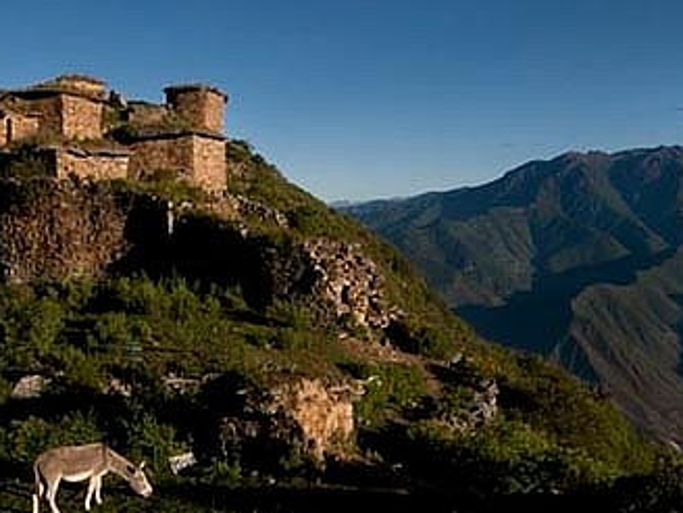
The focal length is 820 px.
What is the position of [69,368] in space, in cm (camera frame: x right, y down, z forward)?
(-537, 220, 1596)

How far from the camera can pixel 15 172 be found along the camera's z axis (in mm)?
23943

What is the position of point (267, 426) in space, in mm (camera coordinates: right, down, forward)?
(-1199, 2745, 13183)

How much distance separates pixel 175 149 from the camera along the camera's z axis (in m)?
27.4

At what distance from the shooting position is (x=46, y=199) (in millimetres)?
22942

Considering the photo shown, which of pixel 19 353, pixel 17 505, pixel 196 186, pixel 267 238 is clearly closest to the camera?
pixel 17 505

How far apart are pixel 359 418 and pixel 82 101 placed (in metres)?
19.7

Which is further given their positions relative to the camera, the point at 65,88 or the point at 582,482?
the point at 65,88

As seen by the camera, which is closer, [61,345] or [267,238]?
[61,345]

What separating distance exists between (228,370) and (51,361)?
12.4 ft

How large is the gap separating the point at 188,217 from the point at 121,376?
8.05 metres

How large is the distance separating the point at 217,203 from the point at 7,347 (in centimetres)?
910

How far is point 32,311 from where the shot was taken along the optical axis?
19.8 meters

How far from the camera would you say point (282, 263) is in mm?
21658

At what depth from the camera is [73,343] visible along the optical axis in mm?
18143

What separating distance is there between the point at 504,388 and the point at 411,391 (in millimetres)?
5367

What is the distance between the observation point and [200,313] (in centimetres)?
2047

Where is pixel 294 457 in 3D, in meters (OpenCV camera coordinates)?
(-0.74, 3.17, 12.85)

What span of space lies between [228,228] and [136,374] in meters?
7.56

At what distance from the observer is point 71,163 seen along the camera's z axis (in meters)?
24.5

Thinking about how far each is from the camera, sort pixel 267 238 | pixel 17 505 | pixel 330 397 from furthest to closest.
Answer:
pixel 267 238
pixel 330 397
pixel 17 505

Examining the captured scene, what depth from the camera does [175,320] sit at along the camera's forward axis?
789 inches

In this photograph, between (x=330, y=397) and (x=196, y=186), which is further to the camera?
(x=196, y=186)
